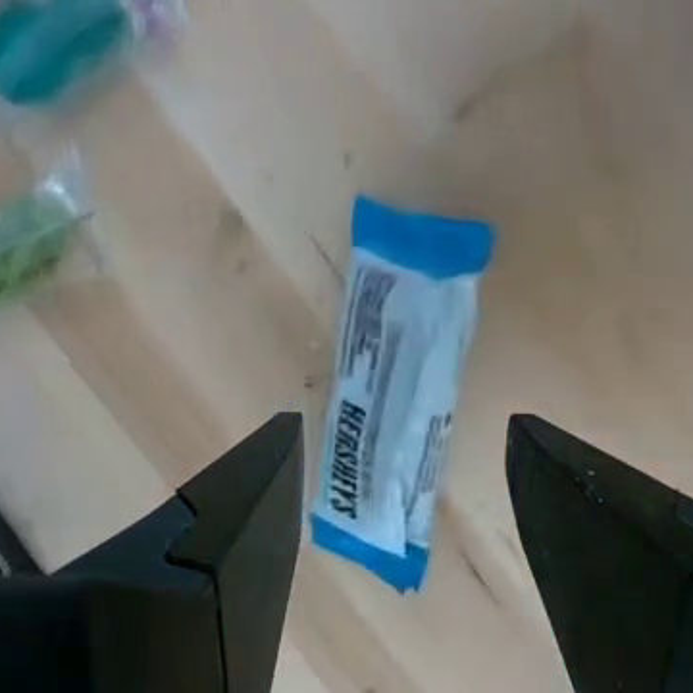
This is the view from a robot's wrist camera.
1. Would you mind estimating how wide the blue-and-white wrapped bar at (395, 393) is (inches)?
1.1 inches
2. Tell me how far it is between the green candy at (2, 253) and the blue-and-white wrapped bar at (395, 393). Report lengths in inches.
5.0 inches
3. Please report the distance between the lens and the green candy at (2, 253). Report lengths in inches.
7.2 inches
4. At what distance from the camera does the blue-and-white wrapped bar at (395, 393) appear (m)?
0.142 metres
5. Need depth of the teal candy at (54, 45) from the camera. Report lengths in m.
0.161 metres
